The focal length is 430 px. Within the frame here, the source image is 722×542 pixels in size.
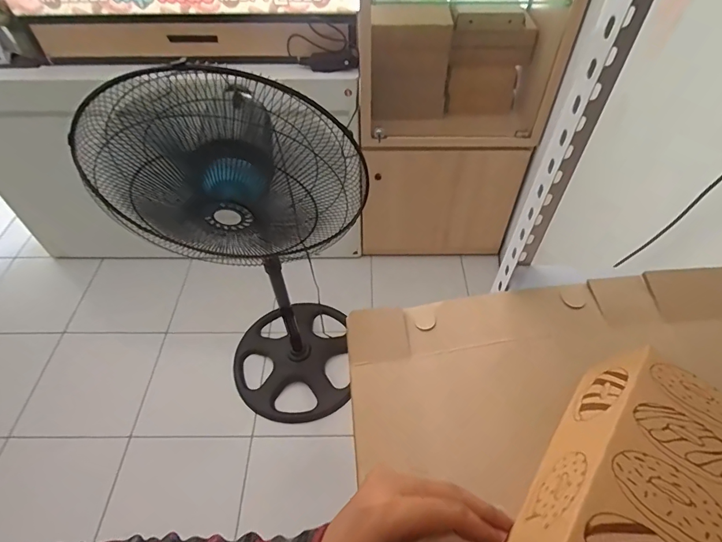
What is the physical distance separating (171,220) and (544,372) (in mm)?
733

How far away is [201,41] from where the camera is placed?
133.6 centimetres

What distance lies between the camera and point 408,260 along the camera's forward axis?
6.192ft

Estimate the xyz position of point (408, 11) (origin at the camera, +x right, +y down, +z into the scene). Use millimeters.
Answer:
(141, -763, 1259)

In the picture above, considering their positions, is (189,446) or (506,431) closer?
(506,431)

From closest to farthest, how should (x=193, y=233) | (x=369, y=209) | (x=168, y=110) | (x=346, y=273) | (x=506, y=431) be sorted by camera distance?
1. (x=506, y=431)
2. (x=168, y=110)
3. (x=193, y=233)
4. (x=369, y=209)
5. (x=346, y=273)

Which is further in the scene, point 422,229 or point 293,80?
point 422,229

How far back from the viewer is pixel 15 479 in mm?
1362

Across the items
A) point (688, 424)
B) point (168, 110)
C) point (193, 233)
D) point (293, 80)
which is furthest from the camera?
point (293, 80)

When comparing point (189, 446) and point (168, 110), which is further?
point (189, 446)

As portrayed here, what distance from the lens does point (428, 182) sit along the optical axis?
1.570 metres

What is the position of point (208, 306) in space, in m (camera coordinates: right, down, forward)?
(-0.611, 0.142, 1.723)

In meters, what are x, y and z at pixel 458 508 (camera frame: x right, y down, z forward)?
(0.055, 0.134, 0.240)

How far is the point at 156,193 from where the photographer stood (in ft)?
2.387

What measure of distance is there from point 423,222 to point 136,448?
1283mm

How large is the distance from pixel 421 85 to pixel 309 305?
2.864 ft

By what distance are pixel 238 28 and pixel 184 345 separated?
1.109 m

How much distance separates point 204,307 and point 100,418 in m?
0.511

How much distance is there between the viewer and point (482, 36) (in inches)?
53.66

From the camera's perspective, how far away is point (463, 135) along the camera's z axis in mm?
1499

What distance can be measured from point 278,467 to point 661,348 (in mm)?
1225

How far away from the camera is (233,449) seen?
1.384 meters

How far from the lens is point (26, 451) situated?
4.646ft
